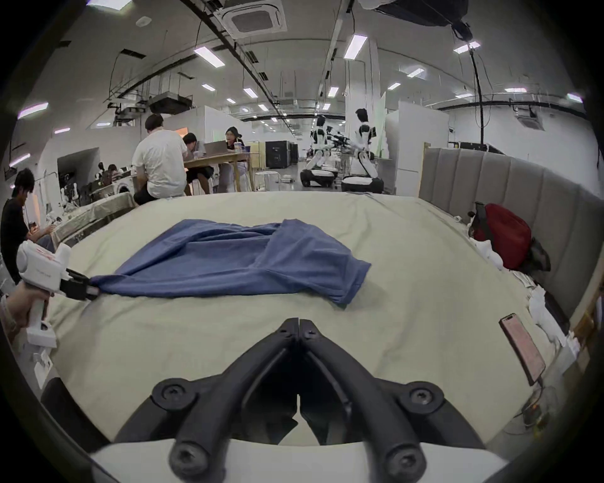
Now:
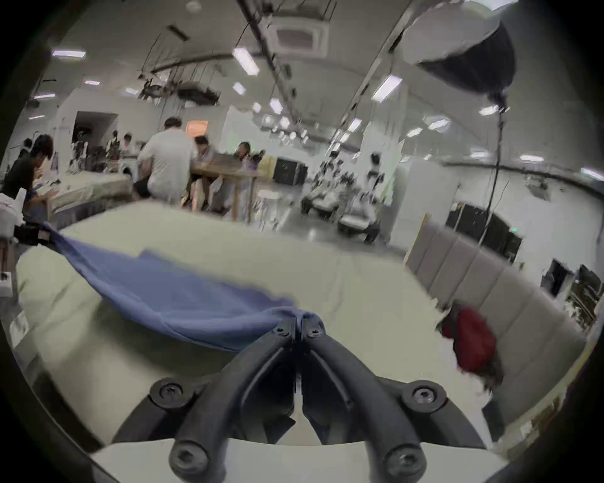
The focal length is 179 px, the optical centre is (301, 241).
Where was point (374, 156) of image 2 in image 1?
[360, 111]
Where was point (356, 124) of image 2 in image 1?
[334, 91]
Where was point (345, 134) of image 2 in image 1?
[325, 104]
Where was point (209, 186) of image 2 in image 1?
[207, 181]
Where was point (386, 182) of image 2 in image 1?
[378, 136]
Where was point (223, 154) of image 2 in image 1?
[214, 143]
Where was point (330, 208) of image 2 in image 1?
[330, 174]
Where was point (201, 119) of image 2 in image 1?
[180, 127]
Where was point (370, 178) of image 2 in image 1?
[362, 134]
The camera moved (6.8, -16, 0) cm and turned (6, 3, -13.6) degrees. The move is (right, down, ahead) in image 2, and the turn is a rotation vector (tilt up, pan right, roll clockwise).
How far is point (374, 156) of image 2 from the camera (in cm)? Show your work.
Same point in image 1: (360, 111)
Lens distortion: too large to triangulate
Estimated depth ≈ 255.2 cm
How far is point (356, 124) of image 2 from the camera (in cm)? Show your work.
Same point in image 1: (334, 91)
Lens distortion: too large to triangulate
Estimated depth ≈ 586.9 cm
